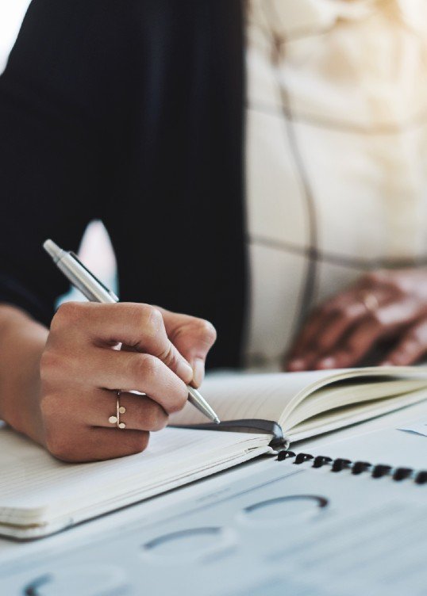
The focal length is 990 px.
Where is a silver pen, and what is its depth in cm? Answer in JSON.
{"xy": [106, 296], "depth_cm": 52.0}
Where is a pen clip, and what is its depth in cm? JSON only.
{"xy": [91, 274], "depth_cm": 52.5}
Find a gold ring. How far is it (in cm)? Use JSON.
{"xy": [117, 414], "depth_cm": 47.8}
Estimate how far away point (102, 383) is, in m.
0.474
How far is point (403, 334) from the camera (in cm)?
70.9
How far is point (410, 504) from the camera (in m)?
0.401
